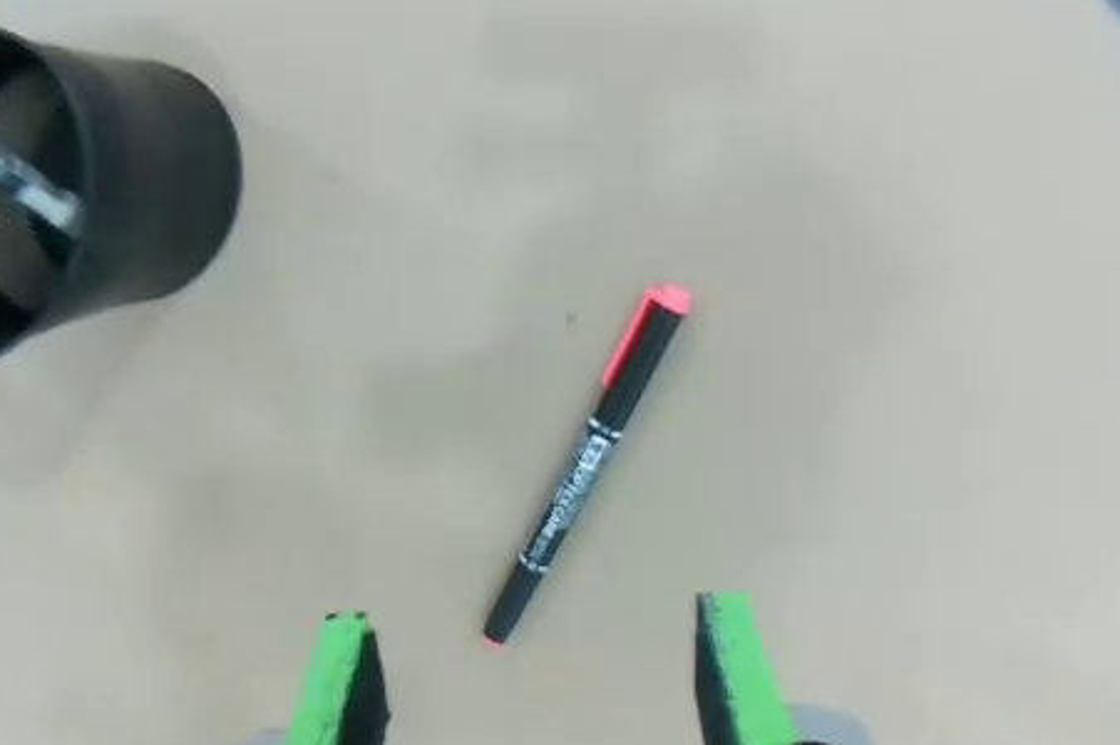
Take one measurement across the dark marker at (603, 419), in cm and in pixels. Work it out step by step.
Actual span: about 13.0 cm
Edges: (487, 636), (675, 286)
Span in the image = sqrt((675 - 487)^2 + (636 - 286)^2) = 397 px
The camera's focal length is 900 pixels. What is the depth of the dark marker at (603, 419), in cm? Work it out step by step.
Depth = focal length * actual span / span in the image = 900 * 13.0 / 397 = 29.5 cm
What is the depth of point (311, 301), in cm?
27.6
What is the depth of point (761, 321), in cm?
27.2
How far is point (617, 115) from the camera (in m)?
0.257
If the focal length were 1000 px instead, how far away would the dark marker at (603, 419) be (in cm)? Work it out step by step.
Depth = focal length * actual span / span in the image = 1000 * 13.0 / 397 = 32.7 cm
